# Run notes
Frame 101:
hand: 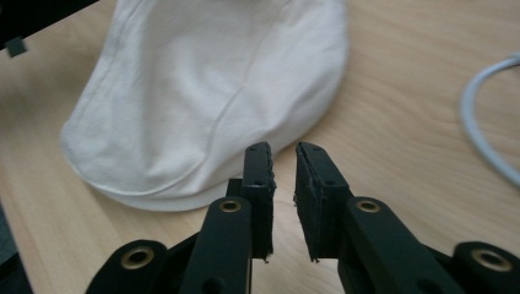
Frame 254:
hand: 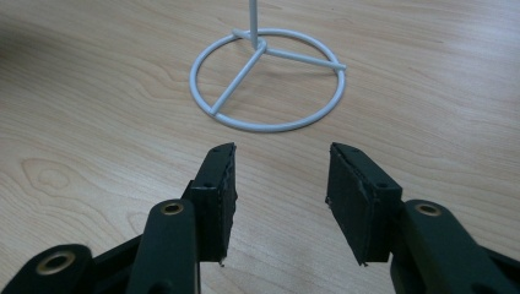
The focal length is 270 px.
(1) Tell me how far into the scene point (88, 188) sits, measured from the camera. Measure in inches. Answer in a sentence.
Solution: The depth is 6.9 inches.
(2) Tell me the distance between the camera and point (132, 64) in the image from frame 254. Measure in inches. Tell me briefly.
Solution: About 9.9 inches.
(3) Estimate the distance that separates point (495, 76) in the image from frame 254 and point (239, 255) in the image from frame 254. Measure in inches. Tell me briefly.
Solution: Approximately 10.3 inches.
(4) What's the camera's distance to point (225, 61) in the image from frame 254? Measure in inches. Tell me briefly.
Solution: Roughly 9.8 inches from the viewpoint.
